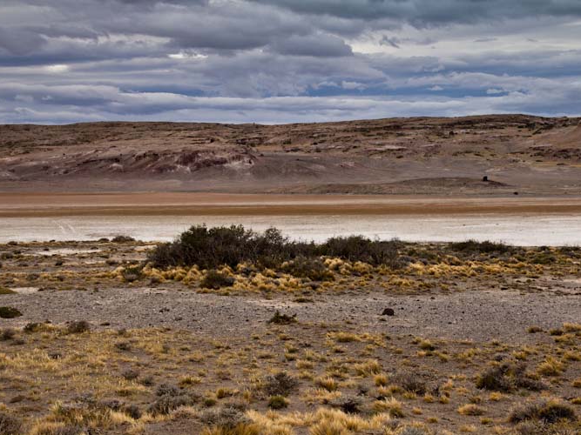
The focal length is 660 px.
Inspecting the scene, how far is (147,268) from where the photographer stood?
22.4 meters

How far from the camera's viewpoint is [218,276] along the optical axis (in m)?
19.9

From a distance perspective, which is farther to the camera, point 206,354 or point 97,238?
point 97,238

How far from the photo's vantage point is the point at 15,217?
5012cm

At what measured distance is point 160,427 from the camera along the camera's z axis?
25.5 feet

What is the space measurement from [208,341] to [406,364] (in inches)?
151

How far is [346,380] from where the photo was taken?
10.1 meters

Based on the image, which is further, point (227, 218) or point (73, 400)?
point (227, 218)

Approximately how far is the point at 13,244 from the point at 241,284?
1793 cm

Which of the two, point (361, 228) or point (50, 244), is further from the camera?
point (361, 228)

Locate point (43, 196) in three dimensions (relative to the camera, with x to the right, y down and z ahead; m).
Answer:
(-28.91, -2.49, 78.21)

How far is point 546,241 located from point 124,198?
50.6 m

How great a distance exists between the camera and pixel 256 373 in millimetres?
10358

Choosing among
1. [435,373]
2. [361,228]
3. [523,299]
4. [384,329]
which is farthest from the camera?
[361,228]

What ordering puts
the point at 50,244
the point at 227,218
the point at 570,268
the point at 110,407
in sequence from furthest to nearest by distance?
the point at 227,218
the point at 50,244
the point at 570,268
the point at 110,407

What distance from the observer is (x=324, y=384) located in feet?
31.7

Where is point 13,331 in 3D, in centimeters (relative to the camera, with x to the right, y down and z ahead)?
(-522, 216, 1263)

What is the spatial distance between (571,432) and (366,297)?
34.7 ft

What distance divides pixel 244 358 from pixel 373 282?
32.3 feet

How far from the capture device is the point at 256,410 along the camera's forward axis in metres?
8.60

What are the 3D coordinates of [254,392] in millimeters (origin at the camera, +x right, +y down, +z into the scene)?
(-495, 2438, 9224)

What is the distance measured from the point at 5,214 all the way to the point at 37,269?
1276 inches

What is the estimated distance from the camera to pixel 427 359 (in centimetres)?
1139
